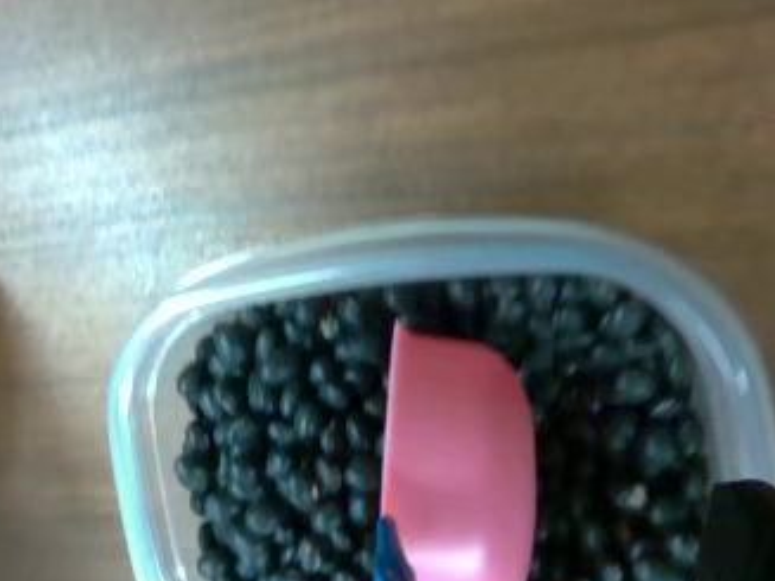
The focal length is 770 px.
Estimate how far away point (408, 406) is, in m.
0.16
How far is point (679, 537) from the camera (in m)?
0.18
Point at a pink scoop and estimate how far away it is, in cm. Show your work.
Position in the image: (458, 451)
Edges: (382, 482), (534, 482)
Size in pixels = 534 - 382 = 152 px
True size: about 3.2 cm
Distance = focal length * true size / size in pixels = 770 * 3.2 / 152 = 16.2 cm
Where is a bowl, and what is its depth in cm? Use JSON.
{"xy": [451, 247], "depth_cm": 16.9}
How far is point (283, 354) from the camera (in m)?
0.20
